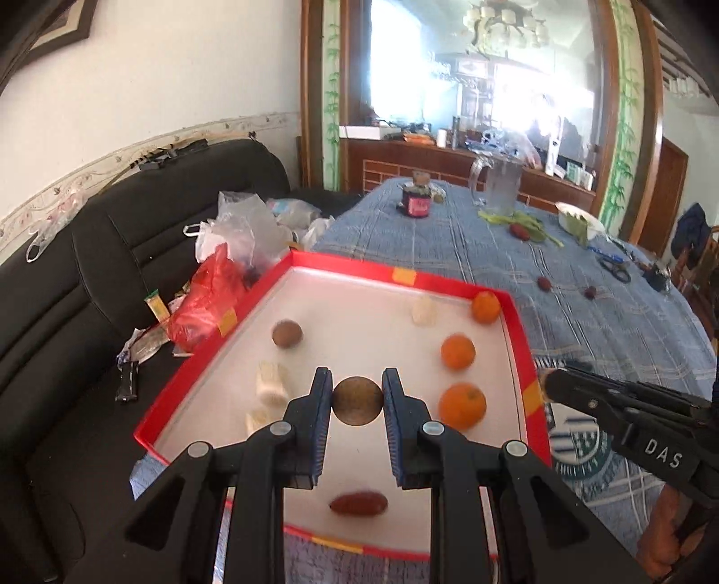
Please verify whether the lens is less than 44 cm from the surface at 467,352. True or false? True
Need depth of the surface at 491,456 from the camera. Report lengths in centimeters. Around 6.7 cm
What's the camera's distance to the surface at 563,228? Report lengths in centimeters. Around 54.9 cm
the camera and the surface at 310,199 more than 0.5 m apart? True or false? True
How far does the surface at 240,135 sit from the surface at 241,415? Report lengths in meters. Around 1.436 m
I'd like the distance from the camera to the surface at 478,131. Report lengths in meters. Around 1.011 m
